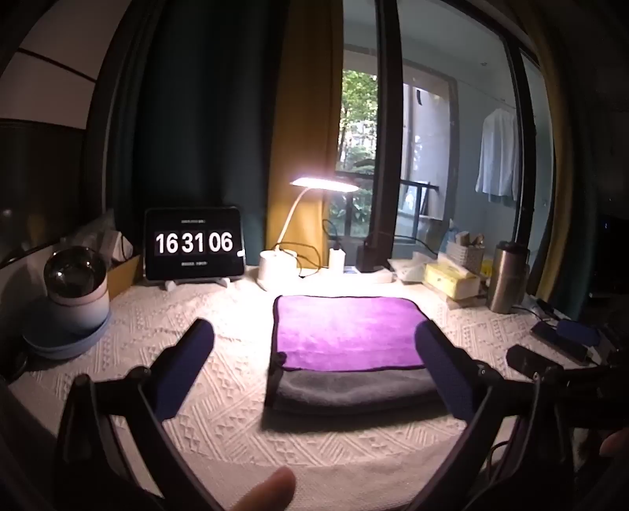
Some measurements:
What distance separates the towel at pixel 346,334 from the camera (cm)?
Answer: It's roughly 38.4 cm from the lens.
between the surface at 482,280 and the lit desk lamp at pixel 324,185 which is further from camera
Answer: My answer is the surface at 482,280.
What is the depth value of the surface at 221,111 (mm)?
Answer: That's 499 mm.
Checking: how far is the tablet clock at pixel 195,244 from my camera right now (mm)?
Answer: Estimated at 529 mm.
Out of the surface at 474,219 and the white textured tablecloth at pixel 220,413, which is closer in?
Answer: Should be the white textured tablecloth at pixel 220,413.
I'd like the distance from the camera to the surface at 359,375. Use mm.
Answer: I'd estimate 278 mm.
